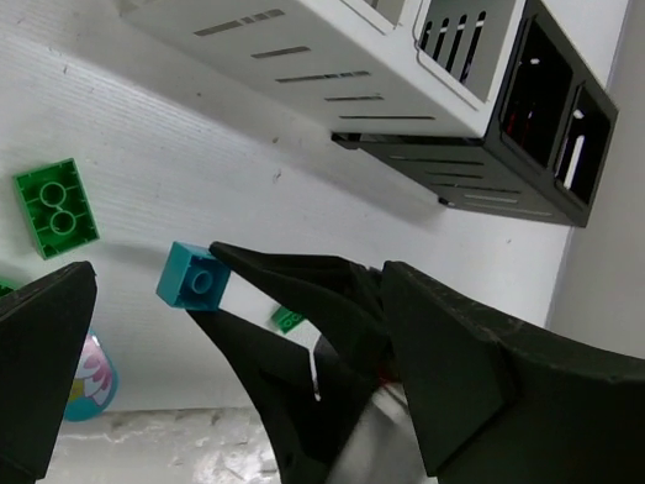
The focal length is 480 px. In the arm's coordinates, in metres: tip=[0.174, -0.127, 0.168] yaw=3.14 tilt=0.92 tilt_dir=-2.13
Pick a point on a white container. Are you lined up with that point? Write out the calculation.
White container: pixel (375, 24)
Where the gripper would land if lowered vertically: (93, 218)
Error right in the picture ~ 0.098 m
Error up in the picture ~ 0.093 m
Picture right, in the arm's axes = (cos(yaw), sin(yaw)) = (cos(3.14), sin(3.14)) = (-1.000, 0.002)
Picture up, in the arm's axes = (-sin(yaw), cos(yaw)) = (-0.002, -1.000)
Move = error right * picture right + error up * picture up = 0.098 * (-1.000, 0.002) + 0.093 * (-0.002, -1.000) = (-0.098, -0.093) m
Goal = tip + move = (0.174, -0.127) + (-0.098, -0.093) = (0.076, -0.220) m
Distance to move = sqrt((-0.098)**2 + (-0.093)**2) = 0.135 m
Lined up (within 0.02 m)? 0.135 >= 0.02, so no
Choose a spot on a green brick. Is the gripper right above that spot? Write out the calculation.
Green brick: pixel (51, 193)
Where the gripper would land if lowered vertically: (93, 218)
Error right in the picture ~ -0.021 m
Error up in the picture ~ 0.015 m
Picture right, in the arm's axes = (cos(yaw), sin(yaw)) = (cos(3.14), sin(3.14)) = (-1.000, 0.002)
Picture up, in the arm's axes = (-sin(yaw), cos(yaw)) = (-0.002, -1.000)
Move = error right * picture right + error up * picture up = -0.021 * (-1.000, 0.002) + 0.015 * (-0.002, -1.000) = (0.021, -0.015) m
Goal = tip + move = (0.174, -0.127) + (0.021, -0.015) = (0.195, -0.142) m
Distance to move = sqrt(0.021**2 + (-0.015)**2) = 0.026 m
Lined up (within 0.02 m)? 0.026 >= 0.02, so no
